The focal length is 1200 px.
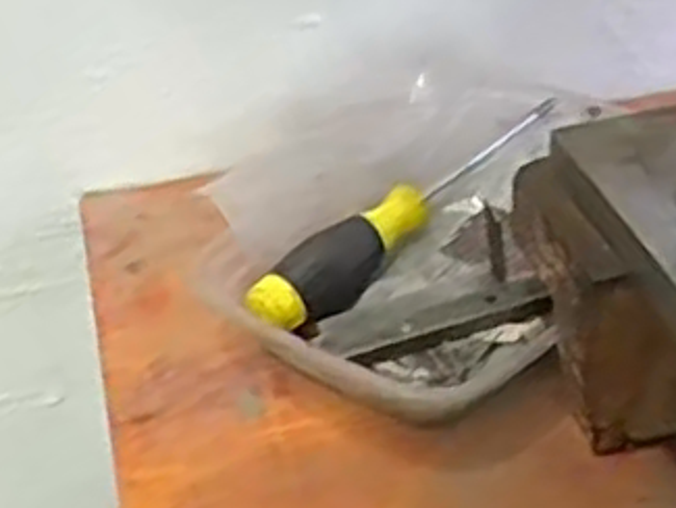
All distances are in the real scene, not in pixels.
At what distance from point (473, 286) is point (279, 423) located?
0.097 meters

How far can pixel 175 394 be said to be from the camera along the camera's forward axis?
1.559 feet

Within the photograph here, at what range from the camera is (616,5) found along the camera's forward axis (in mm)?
633

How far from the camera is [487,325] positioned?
46.6 cm

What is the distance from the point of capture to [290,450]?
17.55 inches

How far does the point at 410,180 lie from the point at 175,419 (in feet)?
0.527

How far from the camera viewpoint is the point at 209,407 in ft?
1.539

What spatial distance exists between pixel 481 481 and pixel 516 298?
8.1 centimetres

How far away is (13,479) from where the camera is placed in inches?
28.91

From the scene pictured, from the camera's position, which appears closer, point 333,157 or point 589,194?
point 589,194

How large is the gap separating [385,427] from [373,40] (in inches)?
8.66

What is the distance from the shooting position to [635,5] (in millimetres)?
624

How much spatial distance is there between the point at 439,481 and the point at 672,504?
81 mm

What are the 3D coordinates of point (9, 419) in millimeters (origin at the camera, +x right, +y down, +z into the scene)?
(-196, 99, 706)

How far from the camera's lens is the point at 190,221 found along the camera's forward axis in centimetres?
58.0

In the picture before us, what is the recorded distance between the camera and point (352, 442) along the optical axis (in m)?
0.446

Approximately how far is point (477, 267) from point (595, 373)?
0.317 ft

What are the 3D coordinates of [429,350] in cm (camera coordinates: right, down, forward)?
(3.5, 3.7, 45.7)

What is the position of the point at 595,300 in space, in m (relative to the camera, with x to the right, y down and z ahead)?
(0.084, 0.015, 0.391)
